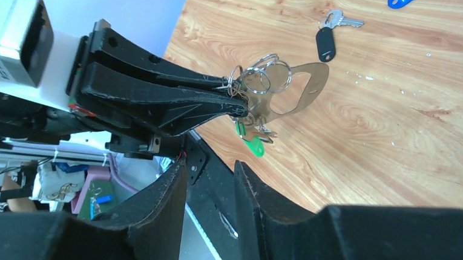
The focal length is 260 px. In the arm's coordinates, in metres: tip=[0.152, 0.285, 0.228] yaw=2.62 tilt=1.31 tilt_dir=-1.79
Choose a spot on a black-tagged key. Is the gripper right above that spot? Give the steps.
Black-tagged key: pixel (325, 47)
Where the gripper would land: (355, 190)
Error right in the image ~ -0.002 m
Error up in the image ~ 0.182 m
Image right, in the arm's axes = (cos(yaw), sin(yaw)) = (cos(2.62), sin(2.62)) = (-0.867, 0.498)
Image up, in the arm's axes = (-sin(yaw), cos(yaw)) = (-0.498, -0.867)
Move = error right * image right + error up * image up = -0.002 * (-0.867, 0.498) + 0.182 * (-0.498, -0.867) = (-0.089, -0.159) m
Target = tip + move = (0.152, 0.285) + (-0.089, -0.159) = (0.063, 0.126) m
Length of the move = sqrt((-0.089)**2 + (-0.159)**2) = 0.182 m
Lined up (within 0.02 m)? 0.182 >= 0.02, so no
